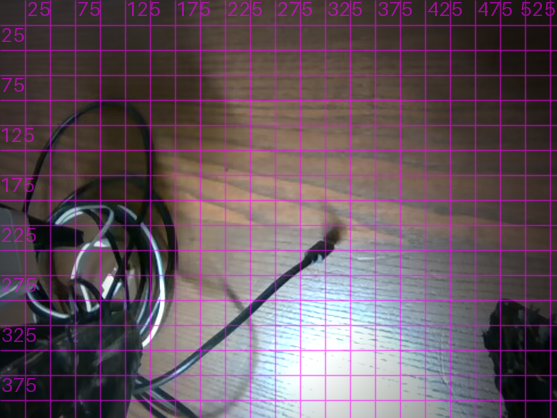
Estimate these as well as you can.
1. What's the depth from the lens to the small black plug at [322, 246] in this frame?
About 9.9 inches
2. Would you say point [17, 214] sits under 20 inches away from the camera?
Yes
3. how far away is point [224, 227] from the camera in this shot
About 11.3 inches
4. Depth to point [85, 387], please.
About 2.9 inches
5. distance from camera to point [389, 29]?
About 9.2 inches
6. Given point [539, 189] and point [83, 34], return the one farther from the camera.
Point [83, 34]
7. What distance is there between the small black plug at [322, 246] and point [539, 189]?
About 5.2 inches
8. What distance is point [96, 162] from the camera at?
About 13.5 inches
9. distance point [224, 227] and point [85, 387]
About 8.4 inches
